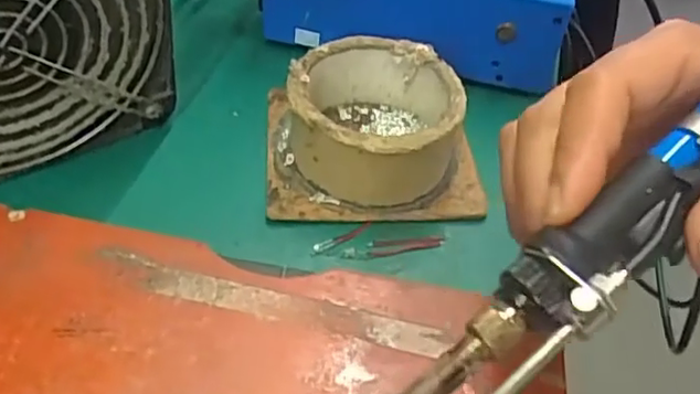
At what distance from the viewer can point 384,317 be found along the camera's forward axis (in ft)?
0.829

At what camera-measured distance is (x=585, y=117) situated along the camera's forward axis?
0.187 m

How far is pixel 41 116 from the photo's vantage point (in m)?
0.312

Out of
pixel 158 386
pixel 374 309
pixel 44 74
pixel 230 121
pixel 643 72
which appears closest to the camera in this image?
pixel 643 72

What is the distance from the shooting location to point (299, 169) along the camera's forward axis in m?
0.339

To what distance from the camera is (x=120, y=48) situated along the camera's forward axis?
311 mm

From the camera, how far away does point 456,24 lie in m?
0.379

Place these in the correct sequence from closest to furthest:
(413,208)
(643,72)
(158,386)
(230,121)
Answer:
(643,72)
(158,386)
(413,208)
(230,121)

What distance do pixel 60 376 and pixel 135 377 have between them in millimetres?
24

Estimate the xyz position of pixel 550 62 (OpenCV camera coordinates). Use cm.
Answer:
(11.7, -7.9, 38.2)

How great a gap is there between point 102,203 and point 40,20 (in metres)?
0.105

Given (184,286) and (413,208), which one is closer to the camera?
(184,286)

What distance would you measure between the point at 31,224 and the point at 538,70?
0.278 m

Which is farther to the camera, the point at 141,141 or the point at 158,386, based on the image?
the point at 141,141

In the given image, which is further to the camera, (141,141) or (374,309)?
(141,141)

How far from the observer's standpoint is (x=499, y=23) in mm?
370

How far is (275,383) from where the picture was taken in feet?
0.764

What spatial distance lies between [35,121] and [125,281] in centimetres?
10.7

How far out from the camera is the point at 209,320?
0.246m

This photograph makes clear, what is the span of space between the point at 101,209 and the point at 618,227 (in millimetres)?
263

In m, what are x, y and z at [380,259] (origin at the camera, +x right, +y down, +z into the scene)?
(0.015, 0.029, 0.318)

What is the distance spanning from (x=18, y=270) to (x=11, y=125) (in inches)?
3.39

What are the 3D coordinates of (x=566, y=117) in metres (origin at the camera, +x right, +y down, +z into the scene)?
(0.062, -0.023, 0.189)
